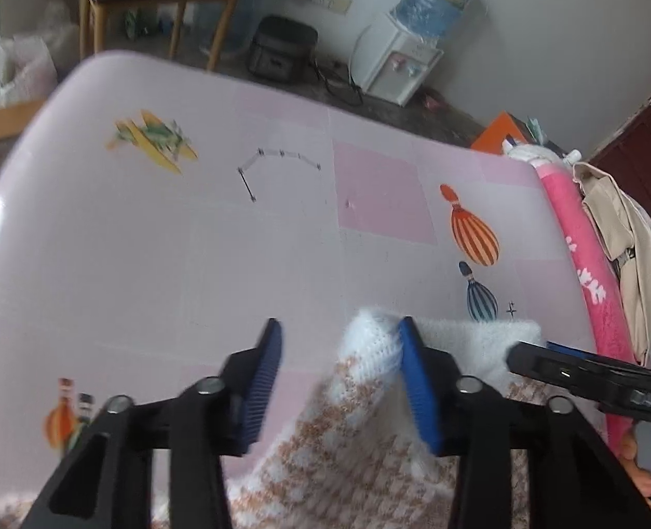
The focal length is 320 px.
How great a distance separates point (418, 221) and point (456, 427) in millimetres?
223

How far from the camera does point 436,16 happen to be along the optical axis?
0.980 meters

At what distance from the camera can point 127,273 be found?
154 mm

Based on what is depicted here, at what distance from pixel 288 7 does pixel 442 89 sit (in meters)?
0.972

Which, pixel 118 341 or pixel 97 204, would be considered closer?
pixel 118 341

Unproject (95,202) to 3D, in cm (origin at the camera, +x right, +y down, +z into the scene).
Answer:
(-14.4, -3.6, 15.8)

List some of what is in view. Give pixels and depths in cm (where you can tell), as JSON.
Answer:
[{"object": "bed", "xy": [132, 255], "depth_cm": 15.9}, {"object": "sweater", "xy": [340, 489]}]

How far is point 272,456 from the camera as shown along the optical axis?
3.90 inches

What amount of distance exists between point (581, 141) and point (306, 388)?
9.638 ft

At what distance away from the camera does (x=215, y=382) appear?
80 mm

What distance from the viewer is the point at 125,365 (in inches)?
5.27

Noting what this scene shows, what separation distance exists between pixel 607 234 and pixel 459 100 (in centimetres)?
160.2

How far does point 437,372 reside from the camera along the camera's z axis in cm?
8.7

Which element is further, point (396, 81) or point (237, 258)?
point (396, 81)

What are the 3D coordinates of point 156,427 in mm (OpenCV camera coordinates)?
(-46, 44, 69)

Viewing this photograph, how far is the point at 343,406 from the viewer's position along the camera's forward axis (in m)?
0.103

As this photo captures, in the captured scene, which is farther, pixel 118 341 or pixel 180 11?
pixel 180 11

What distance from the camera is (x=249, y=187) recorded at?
215 mm
